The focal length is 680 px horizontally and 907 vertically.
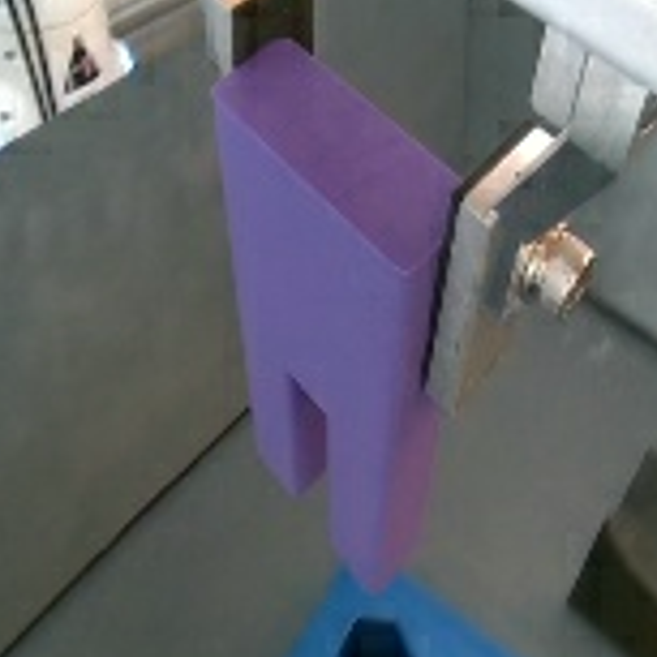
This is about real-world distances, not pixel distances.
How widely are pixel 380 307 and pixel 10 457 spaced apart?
375 mm

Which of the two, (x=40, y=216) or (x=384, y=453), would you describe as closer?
(x=384, y=453)

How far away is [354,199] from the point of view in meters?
0.127

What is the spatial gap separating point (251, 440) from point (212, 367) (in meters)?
0.052

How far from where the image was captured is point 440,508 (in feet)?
1.622

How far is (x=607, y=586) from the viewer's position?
42.2 centimetres

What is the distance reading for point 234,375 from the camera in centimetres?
52.6

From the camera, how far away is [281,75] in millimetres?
146

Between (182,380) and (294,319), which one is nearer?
(294,319)

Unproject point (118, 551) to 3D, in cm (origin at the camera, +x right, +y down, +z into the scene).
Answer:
(-14.8, 11.8, 46.3)

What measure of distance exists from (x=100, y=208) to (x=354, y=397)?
1.222 ft

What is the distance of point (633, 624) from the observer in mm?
419

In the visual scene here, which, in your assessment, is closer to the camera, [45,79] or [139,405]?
[139,405]

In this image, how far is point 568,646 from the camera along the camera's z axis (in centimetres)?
43.8

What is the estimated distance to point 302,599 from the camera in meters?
0.449

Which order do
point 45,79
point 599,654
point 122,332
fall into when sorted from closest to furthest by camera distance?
point 599,654, point 122,332, point 45,79

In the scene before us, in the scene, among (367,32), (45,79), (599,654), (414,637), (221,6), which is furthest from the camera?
(367,32)

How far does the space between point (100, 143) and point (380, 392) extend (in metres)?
0.394

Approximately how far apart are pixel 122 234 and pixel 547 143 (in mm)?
417

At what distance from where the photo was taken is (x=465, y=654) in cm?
37.9

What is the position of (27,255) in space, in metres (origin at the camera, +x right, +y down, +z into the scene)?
(-0.199, -0.036, 0.443)

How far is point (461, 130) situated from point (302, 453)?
0.546 m

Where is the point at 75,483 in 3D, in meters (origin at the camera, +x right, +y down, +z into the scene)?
(-0.172, 0.079, 0.448)
